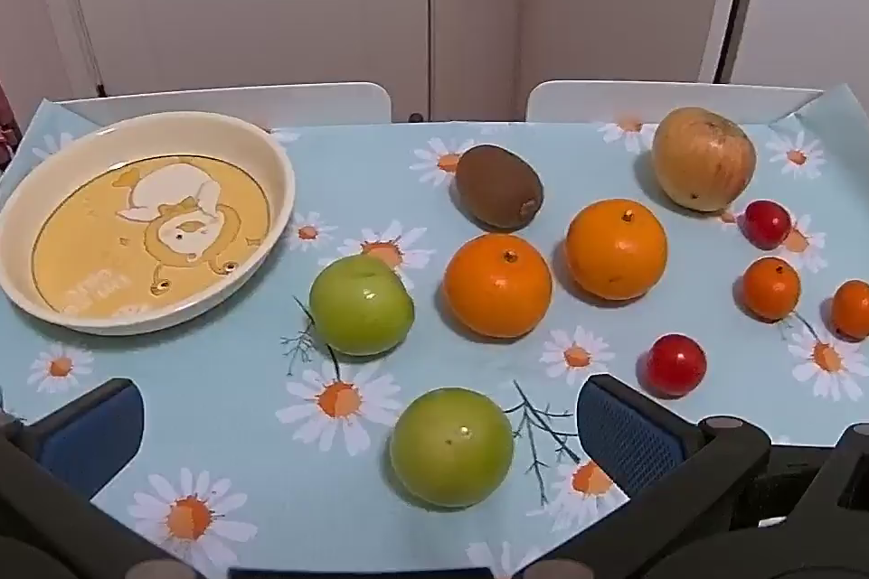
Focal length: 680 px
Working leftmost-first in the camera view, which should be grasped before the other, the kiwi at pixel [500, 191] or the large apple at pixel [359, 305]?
The large apple.

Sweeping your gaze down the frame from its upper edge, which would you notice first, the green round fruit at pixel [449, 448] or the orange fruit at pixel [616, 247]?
The orange fruit.

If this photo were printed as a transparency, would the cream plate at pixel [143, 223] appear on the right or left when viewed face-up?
Left.

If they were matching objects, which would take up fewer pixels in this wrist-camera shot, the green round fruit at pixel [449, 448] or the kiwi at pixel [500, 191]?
The kiwi.

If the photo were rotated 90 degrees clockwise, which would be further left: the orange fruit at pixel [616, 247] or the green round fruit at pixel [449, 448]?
The green round fruit.

